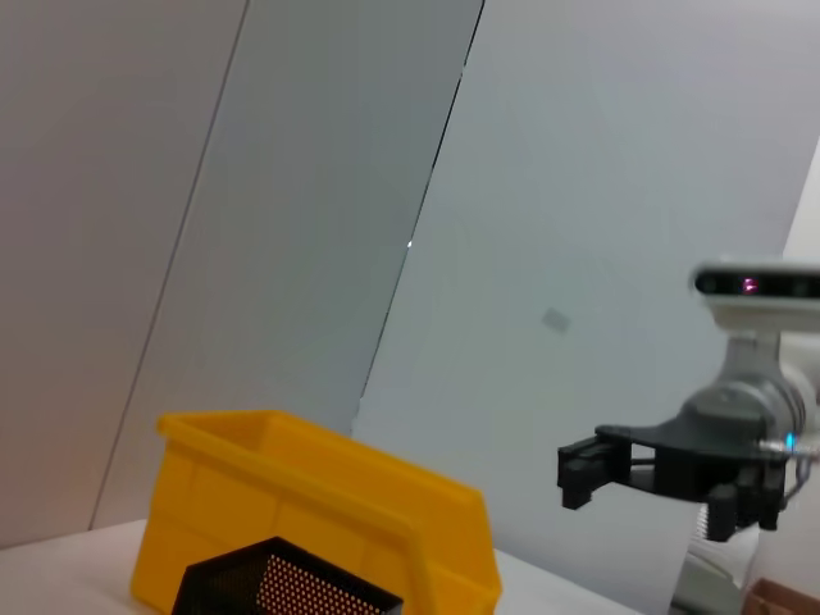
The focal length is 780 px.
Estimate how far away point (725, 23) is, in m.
0.86
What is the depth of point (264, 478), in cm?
47.1
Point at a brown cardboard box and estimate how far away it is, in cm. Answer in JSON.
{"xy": [773, 596], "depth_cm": 259.8}
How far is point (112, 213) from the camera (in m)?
0.53
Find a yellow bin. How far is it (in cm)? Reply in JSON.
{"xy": [246, 479], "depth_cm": 47.6}
